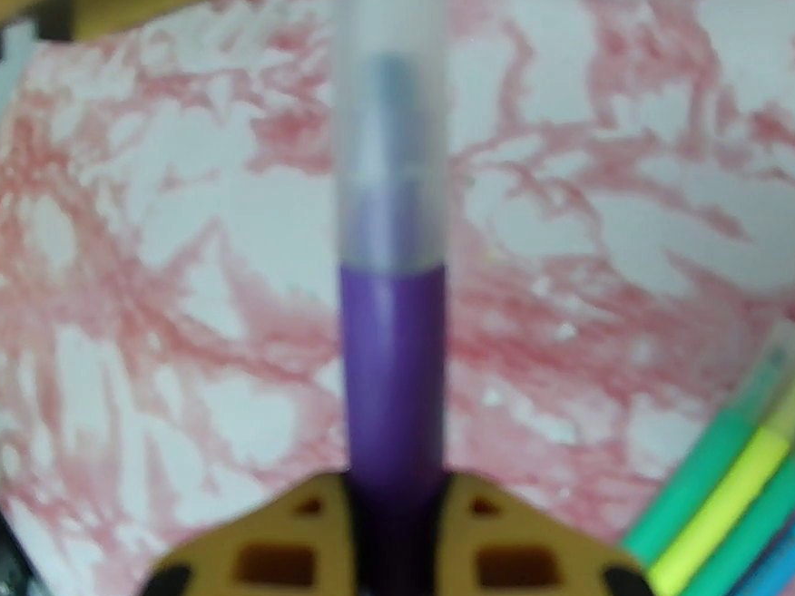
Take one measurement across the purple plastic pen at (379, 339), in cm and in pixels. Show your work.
True span ≈ 1.3 cm
Edges: (342, 339), (445, 339)
Span in pixels = 445 − 342 = 103 px
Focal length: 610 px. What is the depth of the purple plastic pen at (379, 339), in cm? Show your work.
Depth = focal length × true span ÷ span in pixels = 610 × 1.3 ÷ 103 = 7.7 cm
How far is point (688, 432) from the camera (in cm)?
18.1
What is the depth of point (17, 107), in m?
0.477
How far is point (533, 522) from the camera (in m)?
0.071
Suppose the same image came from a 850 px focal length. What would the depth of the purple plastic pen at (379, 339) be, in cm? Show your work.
Depth = focal length × true span ÷ span in pixels = 850 × 1.3 ÷ 103 = 10.7 cm
